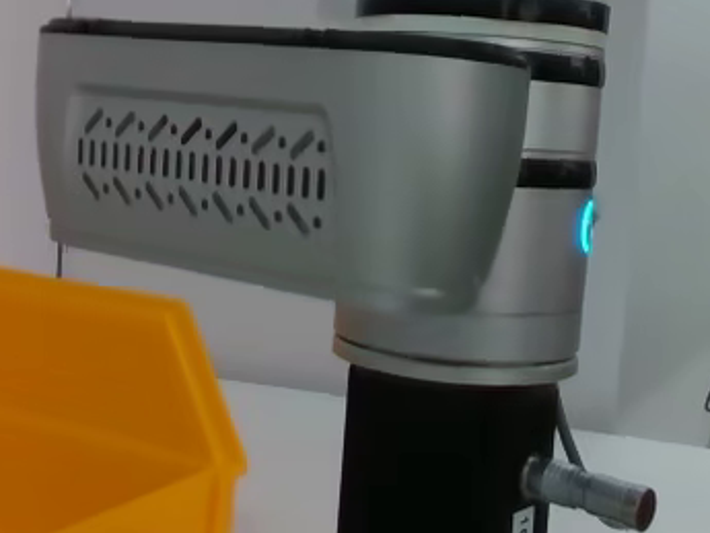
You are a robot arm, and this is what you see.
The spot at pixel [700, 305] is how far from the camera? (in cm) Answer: 233.3 cm
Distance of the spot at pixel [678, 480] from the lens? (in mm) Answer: 700 mm
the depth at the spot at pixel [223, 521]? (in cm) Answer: 49.6 cm
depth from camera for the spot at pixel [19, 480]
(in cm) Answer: 54.4 cm
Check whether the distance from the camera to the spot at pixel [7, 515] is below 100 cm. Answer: yes
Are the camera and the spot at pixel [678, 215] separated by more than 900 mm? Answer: yes
